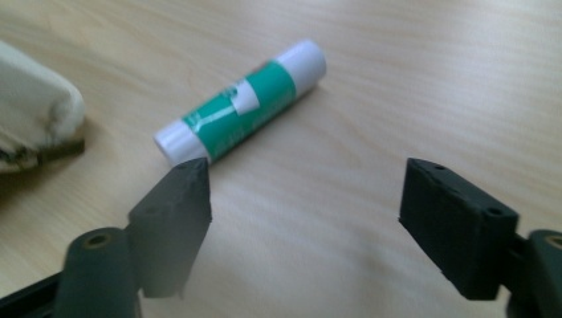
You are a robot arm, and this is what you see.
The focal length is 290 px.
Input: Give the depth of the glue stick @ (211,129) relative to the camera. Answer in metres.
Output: 0.134
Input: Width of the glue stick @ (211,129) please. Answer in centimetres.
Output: 2.4
